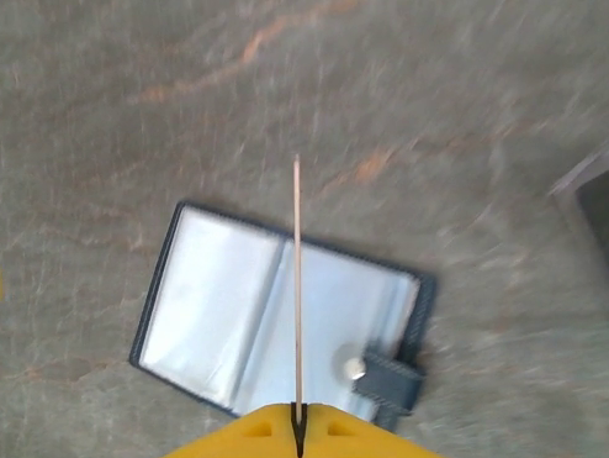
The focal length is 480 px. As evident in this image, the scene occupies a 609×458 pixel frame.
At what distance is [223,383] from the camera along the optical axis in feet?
0.828

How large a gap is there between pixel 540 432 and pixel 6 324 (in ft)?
1.150

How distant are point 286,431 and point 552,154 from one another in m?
0.193

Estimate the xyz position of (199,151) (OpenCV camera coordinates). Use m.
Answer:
(-0.066, -0.048, 0.301)

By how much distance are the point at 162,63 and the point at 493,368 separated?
27.6cm

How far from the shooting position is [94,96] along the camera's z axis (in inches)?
13.82

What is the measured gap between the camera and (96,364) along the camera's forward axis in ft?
0.999

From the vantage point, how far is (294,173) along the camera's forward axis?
10.66 inches

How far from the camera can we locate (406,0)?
0.859 feet

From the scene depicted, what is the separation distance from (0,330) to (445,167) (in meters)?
0.330

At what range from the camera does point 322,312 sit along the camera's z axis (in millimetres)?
237

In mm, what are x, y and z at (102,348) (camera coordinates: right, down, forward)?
(-129, 77, 305)

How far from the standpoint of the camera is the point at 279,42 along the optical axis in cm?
29.1

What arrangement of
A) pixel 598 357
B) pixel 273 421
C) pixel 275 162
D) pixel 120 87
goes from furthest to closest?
pixel 120 87
pixel 275 162
pixel 598 357
pixel 273 421

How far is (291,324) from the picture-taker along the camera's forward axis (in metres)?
0.243

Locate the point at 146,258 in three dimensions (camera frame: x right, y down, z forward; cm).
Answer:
(-10.0, 1.9, 30.4)

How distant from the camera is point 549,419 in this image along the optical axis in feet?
0.649

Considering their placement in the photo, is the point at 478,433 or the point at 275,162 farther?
the point at 275,162

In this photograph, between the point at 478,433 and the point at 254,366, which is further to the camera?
the point at 254,366

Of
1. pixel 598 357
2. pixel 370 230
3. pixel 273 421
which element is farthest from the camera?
pixel 370 230

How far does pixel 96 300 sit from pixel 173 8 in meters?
0.205

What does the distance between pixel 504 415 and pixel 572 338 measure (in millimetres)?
44

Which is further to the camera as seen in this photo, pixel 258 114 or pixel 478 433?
pixel 258 114
